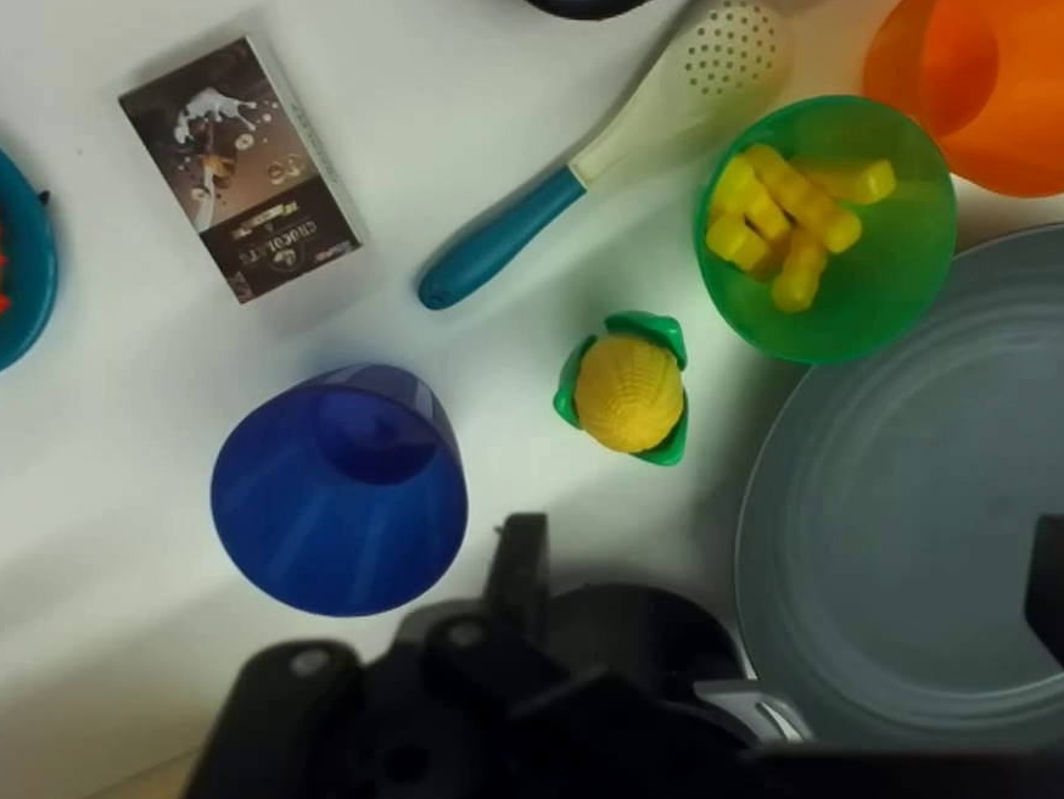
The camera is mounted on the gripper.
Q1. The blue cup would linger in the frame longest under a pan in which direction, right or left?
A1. Left.

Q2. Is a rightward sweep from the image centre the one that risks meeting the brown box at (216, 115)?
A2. No.

